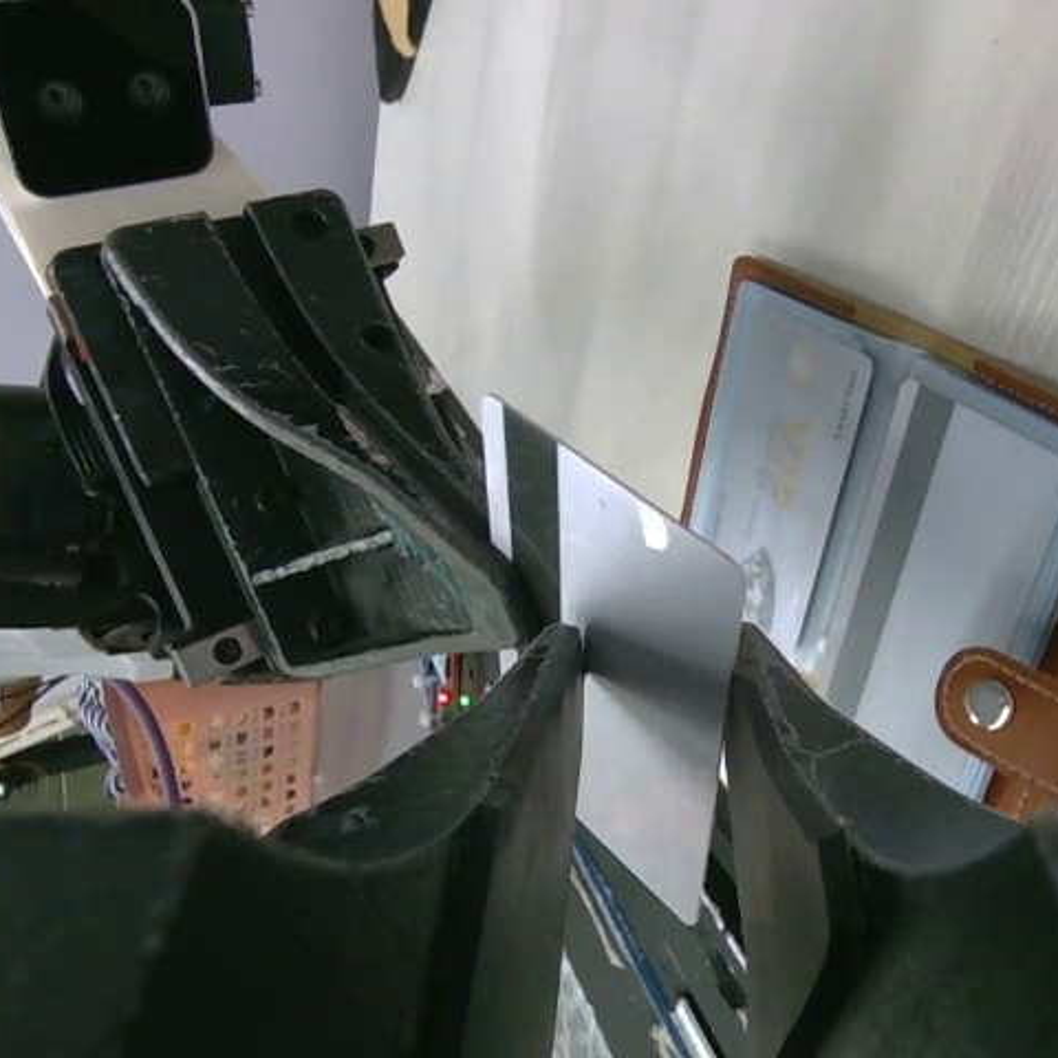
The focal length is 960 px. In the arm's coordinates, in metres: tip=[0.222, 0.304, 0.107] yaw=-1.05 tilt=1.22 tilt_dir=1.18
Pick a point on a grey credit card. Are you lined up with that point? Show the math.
Grey credit card: at (646, 585)
Spot straight below the gripper: (1007, 604)
Error right in the picture ≈ 0.014 m, ignoring height (the point only appears left of the landing spot because of the viewpoint)
Error up in the picture ≈ 0.010 m
Picture right, in the arm's axes = (cos(yaw), sin(yaw)) = (cos(-1.05), sin(-1.05)) = (0.498, -0.867)
Picture up, in the arm's axes = (-sin(yaw), cos(yaw)) = (0.867, 0.498)
Move = error right × picture right + error up × picture up = 0.014 × (0.498, -0.867) + 0.010 × (0.867, 0.498) = (0.016, -0.007) m
Target = tip + move = (0.222, 0.304) + (0.016, -0.007) = (0.238, 0.297) m
Length of the move = √(0.016² + (-0.007)²) = 0.017 m
Lined up (within 0.02 m)? 0.017 < 0.02, so yes
